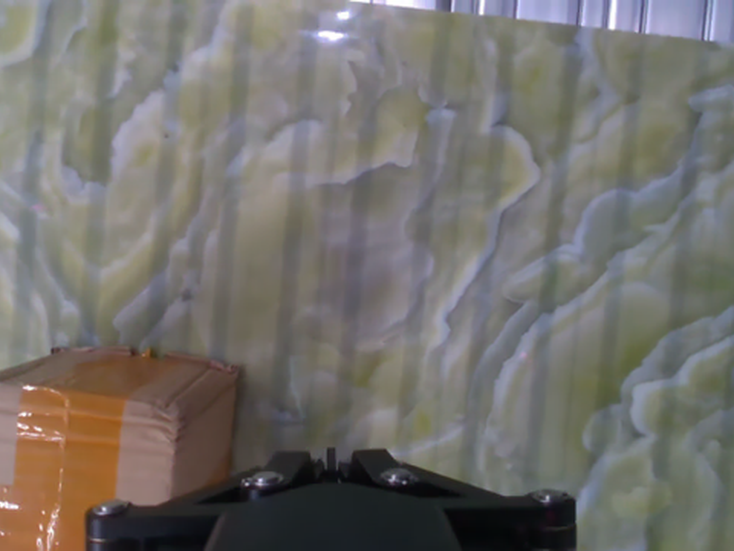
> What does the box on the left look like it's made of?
Cardboard
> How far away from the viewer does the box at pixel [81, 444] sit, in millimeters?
approximately 299 millimetres
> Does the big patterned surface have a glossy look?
Yes, it looks shiny and shows reflections.
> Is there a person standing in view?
No, nobody is visible.
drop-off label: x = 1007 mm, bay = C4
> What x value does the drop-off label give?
1007 mm
